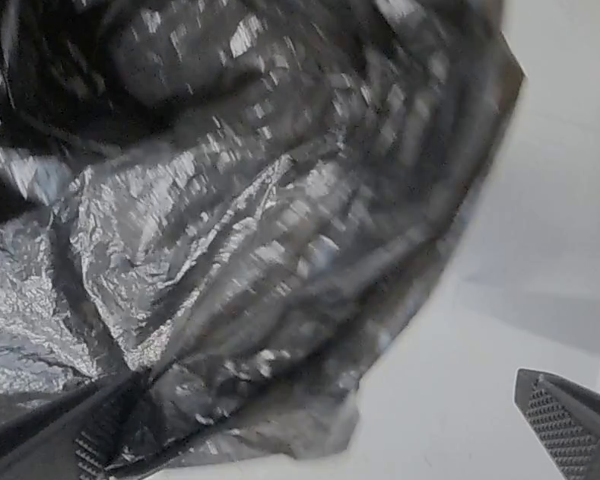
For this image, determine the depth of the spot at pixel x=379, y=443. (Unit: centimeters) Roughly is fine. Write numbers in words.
thirty-five centimetres
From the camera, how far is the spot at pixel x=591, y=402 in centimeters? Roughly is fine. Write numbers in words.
seven centimetres
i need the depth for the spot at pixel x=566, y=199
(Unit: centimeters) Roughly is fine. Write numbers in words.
thirty-four centimetres
